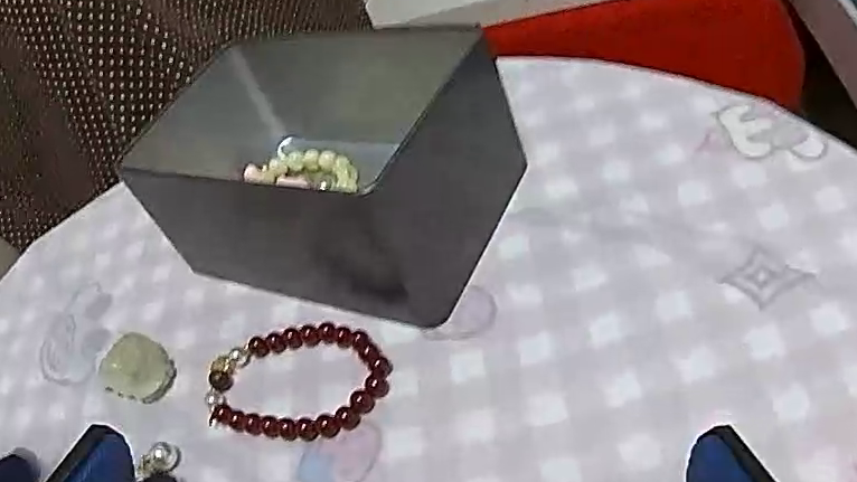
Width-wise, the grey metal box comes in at 11.3cm.
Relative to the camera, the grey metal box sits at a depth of 33.4cm.
